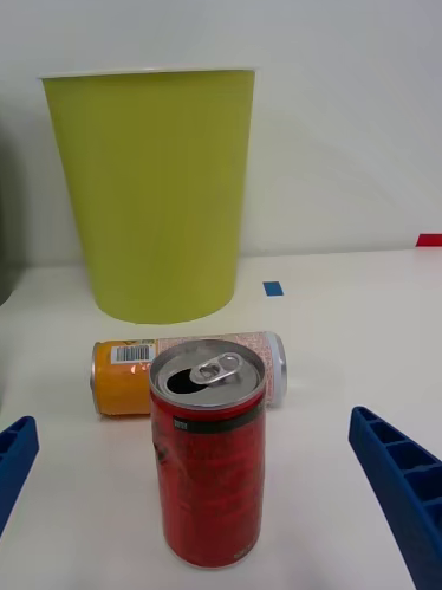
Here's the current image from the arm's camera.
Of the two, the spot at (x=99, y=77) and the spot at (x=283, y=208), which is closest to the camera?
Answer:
the spot at (x=99, y=77)
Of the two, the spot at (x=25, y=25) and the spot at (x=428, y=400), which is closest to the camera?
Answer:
the spot at (x=428, y=400)
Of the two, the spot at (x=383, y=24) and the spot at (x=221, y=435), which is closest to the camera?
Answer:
the spot at (x=221, y=435)
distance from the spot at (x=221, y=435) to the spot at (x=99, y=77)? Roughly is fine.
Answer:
around 28 centimetres
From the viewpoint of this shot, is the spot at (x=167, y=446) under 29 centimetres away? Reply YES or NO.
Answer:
YES
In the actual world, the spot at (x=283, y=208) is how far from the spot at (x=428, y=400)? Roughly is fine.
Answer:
around 32 centimetres
